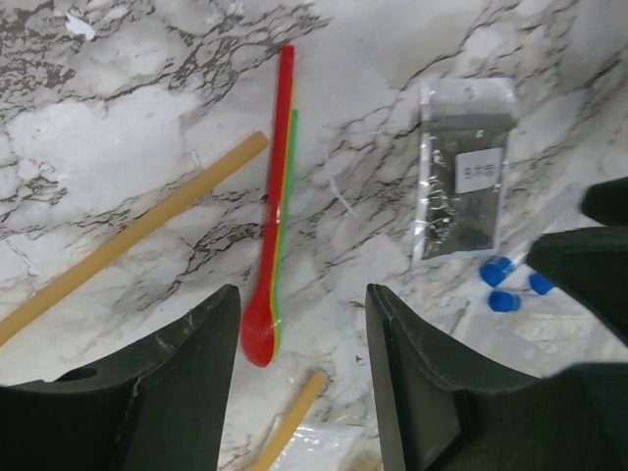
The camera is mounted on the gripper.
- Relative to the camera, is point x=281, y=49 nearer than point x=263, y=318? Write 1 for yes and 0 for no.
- 1
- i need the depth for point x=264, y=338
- 203 mm
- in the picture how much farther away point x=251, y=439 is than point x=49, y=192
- 67 mm
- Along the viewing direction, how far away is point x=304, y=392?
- 225 mm
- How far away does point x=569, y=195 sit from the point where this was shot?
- 259 mm
